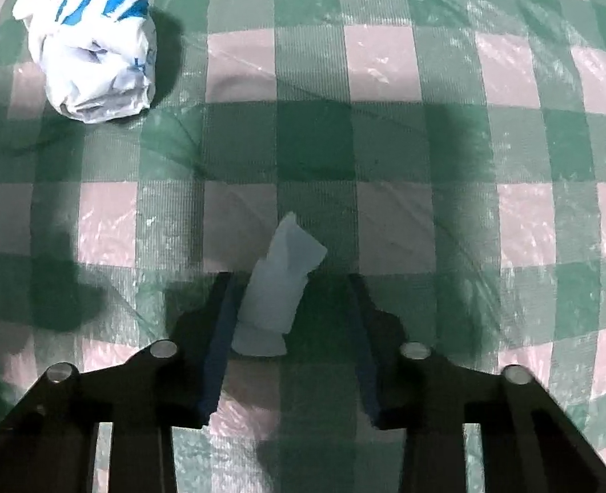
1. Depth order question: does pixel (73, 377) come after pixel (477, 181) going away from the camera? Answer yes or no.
no
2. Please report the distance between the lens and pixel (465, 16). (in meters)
0.121
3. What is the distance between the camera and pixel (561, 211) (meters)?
0.124
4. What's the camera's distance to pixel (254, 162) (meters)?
0.131
